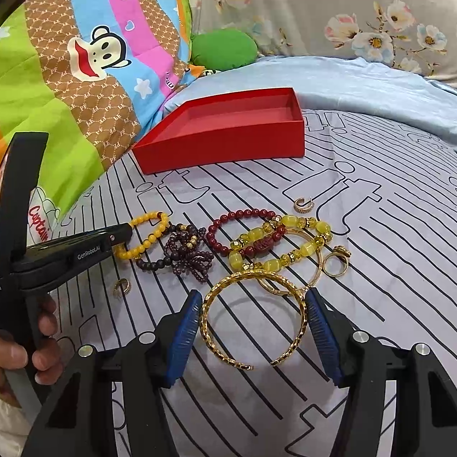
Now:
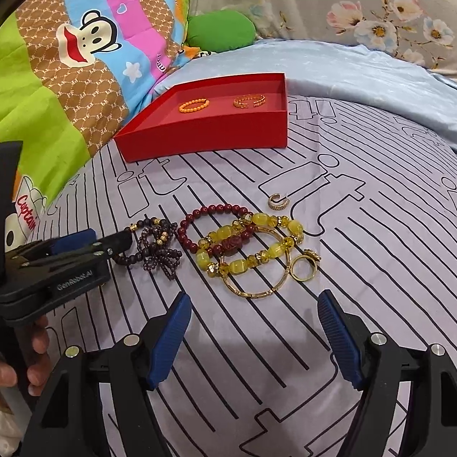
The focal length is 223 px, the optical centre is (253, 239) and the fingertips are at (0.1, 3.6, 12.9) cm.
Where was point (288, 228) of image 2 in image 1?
[316, 229]
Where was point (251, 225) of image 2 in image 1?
[281, 227]
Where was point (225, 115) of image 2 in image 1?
[242, 126]
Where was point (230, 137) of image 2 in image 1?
[248, 148]
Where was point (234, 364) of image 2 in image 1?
[276, 363]
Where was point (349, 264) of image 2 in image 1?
[377, 259]
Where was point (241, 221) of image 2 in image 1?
[272, 222]
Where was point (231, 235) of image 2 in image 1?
[262, 237]
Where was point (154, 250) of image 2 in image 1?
[184, 254]
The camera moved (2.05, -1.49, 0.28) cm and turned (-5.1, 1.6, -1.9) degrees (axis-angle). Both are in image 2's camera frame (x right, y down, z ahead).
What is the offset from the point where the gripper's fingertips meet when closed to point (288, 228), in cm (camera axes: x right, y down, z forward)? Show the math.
Match in image 1: (316, 229)
Lens distortion: too large to triangulate
Depth by eye ≈ 18.3 cm
Right of the camera = (x - centre x) · depth / focal length = (288 - 253) · 18.3 / 223 = 2.9 cm
Down from the camera = (y - centre y) · depth / focal length = (228 - 239) · 18.3 / 223 = -0.9 cm
Offset = (right, down, depth) - fingertips = (2.9, -0.9, 18.3) - (0.1, 3.6, 12.9) = (2.8, -4.5, 5.4) cm
Between the fingers? no
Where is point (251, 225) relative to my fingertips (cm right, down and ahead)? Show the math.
Match in image 1: (281, 227)
Lens distortion: small
Corrected for the turn = (281, 227) rotated by (5.1, -1.6, 1.9) degrees = (276, 208)
Shift in x = 276 - 251 = 25 px
Pixels from centre = 276 - 253 = 23 px
Depth = (focal length · move right - pixels from centre · move ahead) / shift = (223 · 2.05 - 23 · 0.28) / 25 = (457.15 - 6.44) / 25 = 450.71 / 25 = 18.0 cm
Right of the camera = (x - centre x) · depth / focal length = (251 - 253) · 18.0 / 223 = -0.2 cm
Down from the camera = (y - centre y) · depth / focal length = (225 - 239) · 18.0 / 223 = -1.1 cm
Offset = (right, down, depth) - fingertips = (-0.2, -1.1, 18.0) - (0.1, 3.6, 12.9) = (-0.3, -4.7, 5.1) cm
Between the fingers? no
